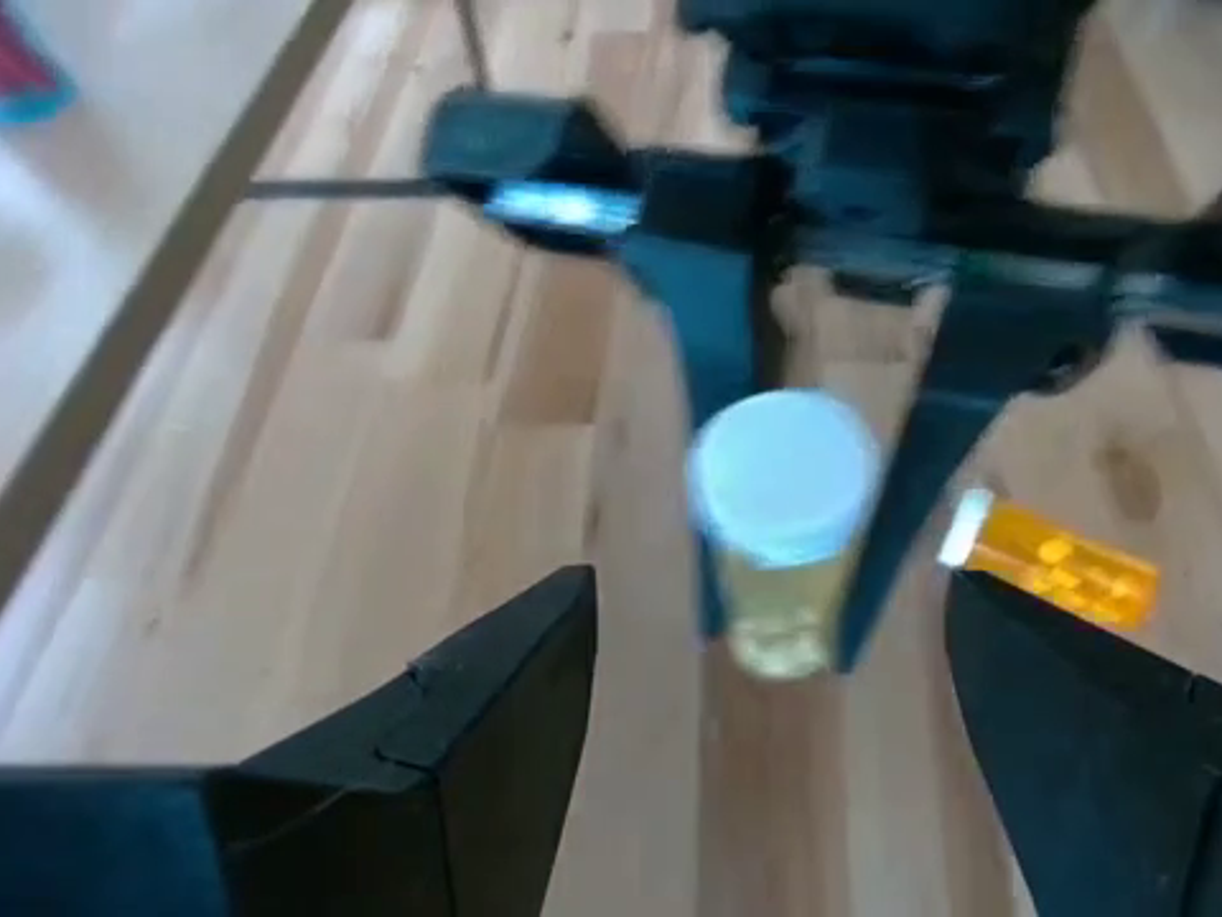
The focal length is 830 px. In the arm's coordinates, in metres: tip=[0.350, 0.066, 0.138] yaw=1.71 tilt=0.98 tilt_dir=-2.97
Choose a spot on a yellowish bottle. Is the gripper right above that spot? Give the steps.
Yellowish bottle: pixel (785, 462)
Spot straight below the gripper: (784, 854)
Gap right in the picture: about 0.000 m
Gap up in the picture: about 0.019 m
Picture right, in the arm's axes = (cos(yaw), sin(yaw)) = (cos(1.71), sin(1.71)) = (-0.139, 0.990)
Picture up, in the arm's axes = (-sin(yaw), cos(yaw)) = (-0.990, -0.139)
Move = gap right * picture right + gap up * picture up = 0.000 * (-0.139, 0.990) + 0.019 * (-0.990, -0.139) = (-0.019, -0.003) m
Target = tip + move = (0.350, 0.066) + (-0.019, -0.003) = (0.331, 0.063) m
Length of the move = sqrt((-0.019)^2 + (-0.003)^2) = 0.019 m
Lined up (within 0.02 m)? 0.019 < 0.02, so yes
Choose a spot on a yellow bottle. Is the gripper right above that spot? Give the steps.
Yellow bottle: pixel (1095, 582)
Spot straight below the gripper: (784, 854)
Gap right in the picture: about 0.105 m
Gap up in the picture: about 0.076 m
Picture right, in the arm's axes = (cos(yaw), sin(yaw)) = (cos(1.71), sin(1.71)) = (-0.139, 0.990)
Picture up, in the arm's axes = (-sin(yaw), cos(yaw)) = (-0.990, -0.139)
Move = gap right * picture right + gap up * picture up = 0.105 * (-0.139, 0.990) + 0.076 * (-0.990, -0.139) = (-0.090, 0.093) m
Target = tip + move = (0.350, 0.066) + (-0.090, 0.093) = (0.260, 0.159) m
Length of the move = sqrt((-0.090)^2 + 0.093^2) = 0.129 m
Lined up (within 0.02 m)? 0.129 >= 0.02, so no
